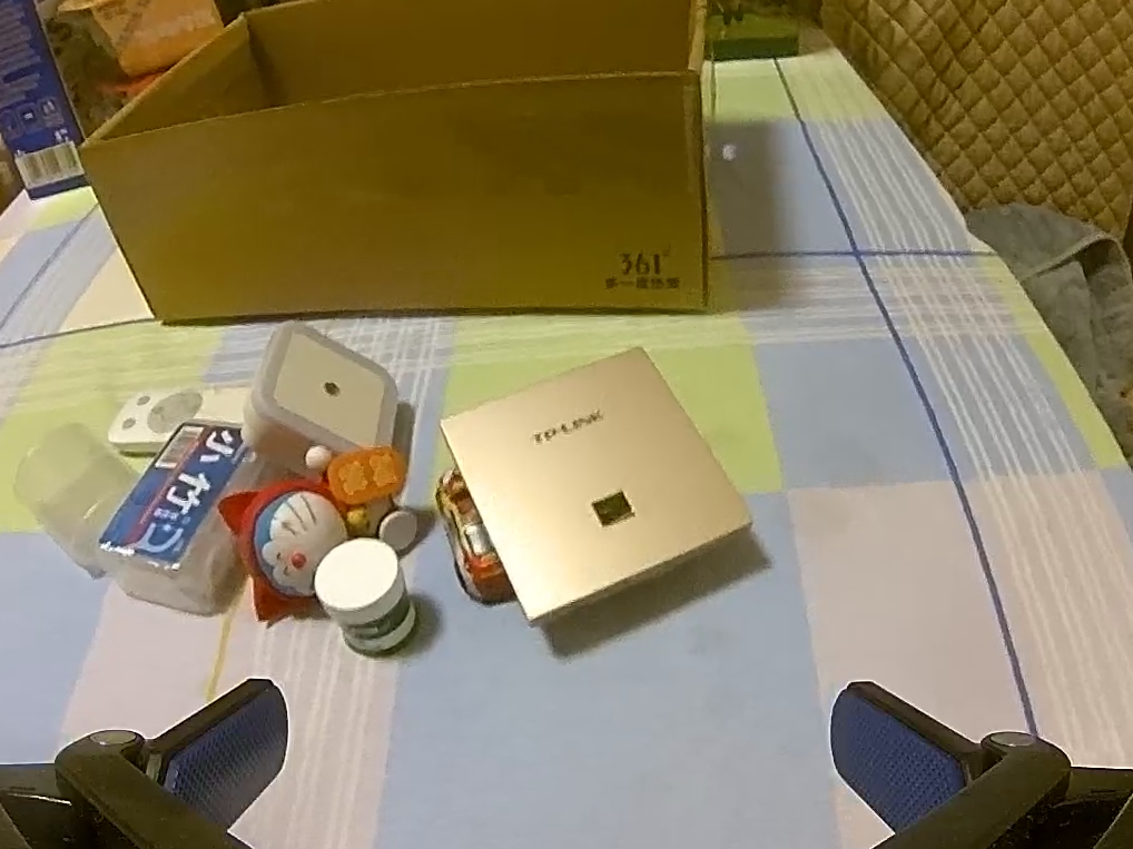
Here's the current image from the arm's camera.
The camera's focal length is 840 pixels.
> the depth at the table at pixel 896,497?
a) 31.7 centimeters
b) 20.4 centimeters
a
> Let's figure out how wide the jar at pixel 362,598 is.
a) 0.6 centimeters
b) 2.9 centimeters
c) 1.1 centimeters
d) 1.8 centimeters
b
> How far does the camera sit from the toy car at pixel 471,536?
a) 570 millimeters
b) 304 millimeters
b
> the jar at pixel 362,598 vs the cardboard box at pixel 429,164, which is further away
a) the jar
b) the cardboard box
b
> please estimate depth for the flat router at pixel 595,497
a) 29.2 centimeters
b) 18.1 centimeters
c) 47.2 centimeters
a
